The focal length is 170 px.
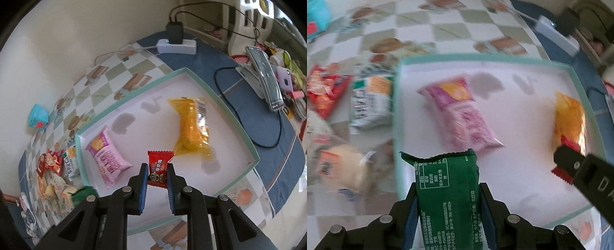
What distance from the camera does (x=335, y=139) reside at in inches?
6.57

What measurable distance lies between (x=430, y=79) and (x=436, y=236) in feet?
0.632

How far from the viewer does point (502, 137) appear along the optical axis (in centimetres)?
20.9

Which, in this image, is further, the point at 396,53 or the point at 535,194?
the point at 396,53

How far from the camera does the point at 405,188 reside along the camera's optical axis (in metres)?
0.156

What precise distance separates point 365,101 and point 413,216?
15.1 cm

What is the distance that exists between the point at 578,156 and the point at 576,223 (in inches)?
6.63

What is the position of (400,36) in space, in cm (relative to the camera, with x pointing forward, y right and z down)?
(26.1, -10.3, -16.2)

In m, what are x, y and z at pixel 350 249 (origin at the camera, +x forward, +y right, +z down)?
(0.052, -0.052, 0.059)

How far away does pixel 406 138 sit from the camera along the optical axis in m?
0.191

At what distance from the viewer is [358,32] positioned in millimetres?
261

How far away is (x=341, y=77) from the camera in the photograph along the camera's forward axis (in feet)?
0.651

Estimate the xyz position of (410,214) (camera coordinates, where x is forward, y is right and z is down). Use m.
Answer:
(0.078, -0.026, 0.047)

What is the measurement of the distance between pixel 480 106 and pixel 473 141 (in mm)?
71

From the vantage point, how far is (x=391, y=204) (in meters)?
0.162

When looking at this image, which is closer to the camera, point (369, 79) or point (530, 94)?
point (369, 79)

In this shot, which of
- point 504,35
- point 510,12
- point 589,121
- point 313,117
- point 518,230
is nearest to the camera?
point 518,230

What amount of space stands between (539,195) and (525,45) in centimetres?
27.1

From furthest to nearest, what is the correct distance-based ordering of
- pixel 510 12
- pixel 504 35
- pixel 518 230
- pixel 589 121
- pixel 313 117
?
pixel 510 12 → pixel 504 35 → pixel 589 121 → pixel 313 117 → pixel 518 230

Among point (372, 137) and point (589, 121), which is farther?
point (589, 121)

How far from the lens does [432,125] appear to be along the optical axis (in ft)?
0.660

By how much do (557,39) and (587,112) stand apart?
0.199 meters

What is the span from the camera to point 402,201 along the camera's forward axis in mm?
87
